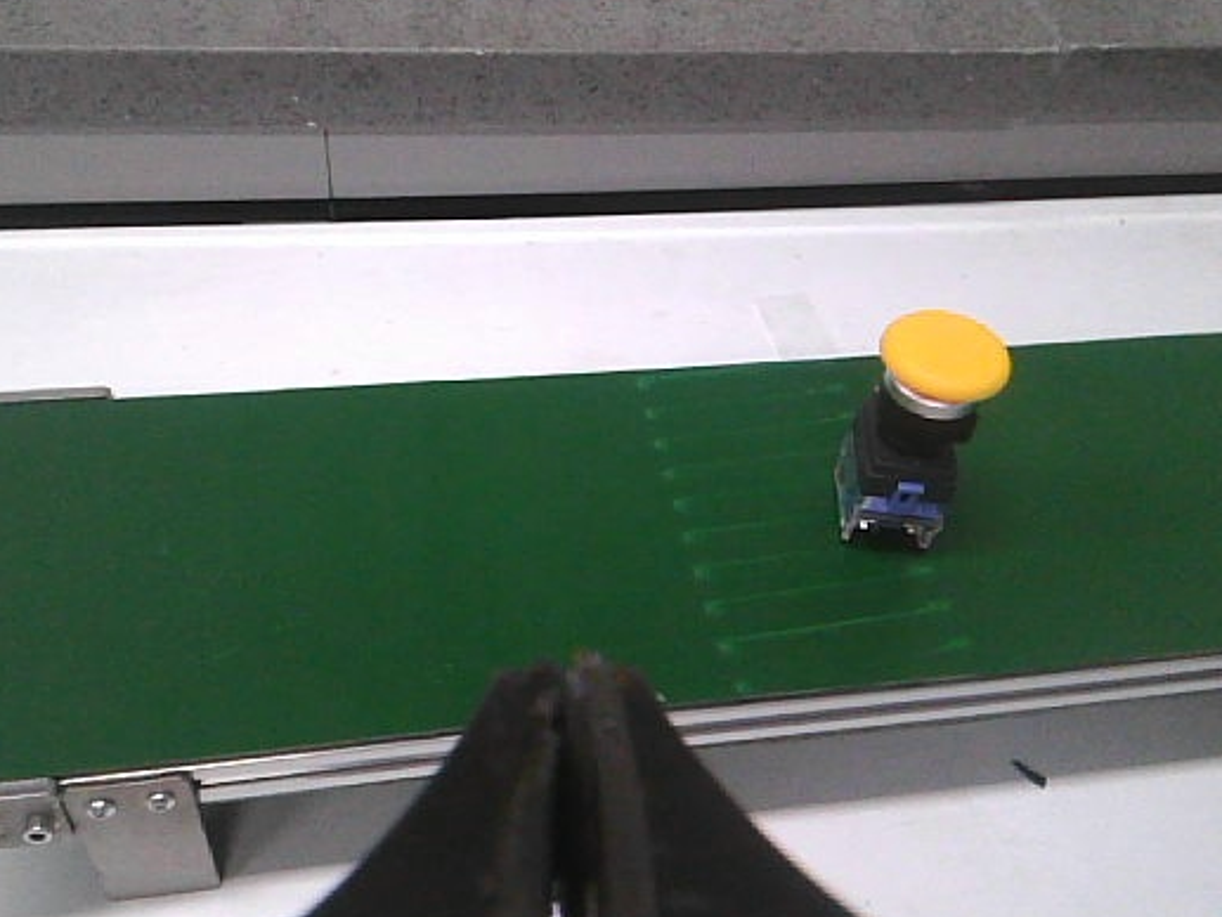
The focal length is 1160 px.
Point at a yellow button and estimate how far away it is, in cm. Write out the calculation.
Position in the image: (946, 355)
Opposite edges: (882, 356), (1008, 356)
Size in the image = 1008 − 882 = 126 px
Actual size ≈ 3.7 cm
Distance from the camera = focal length × actual size / size in the image = 1160 × 3.7 / 126 = 34.1 cm
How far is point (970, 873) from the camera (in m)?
0.386
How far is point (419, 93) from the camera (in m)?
0.558
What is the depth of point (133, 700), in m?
0.328
